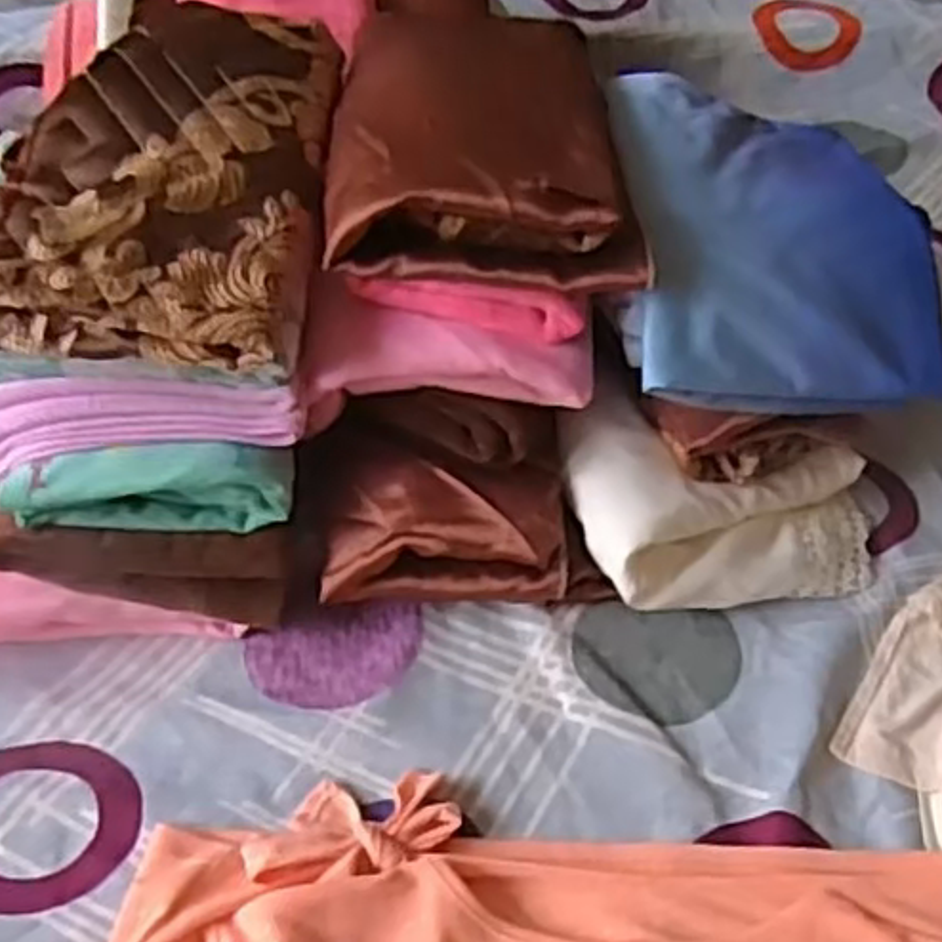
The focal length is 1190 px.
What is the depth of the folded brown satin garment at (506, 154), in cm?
61.4
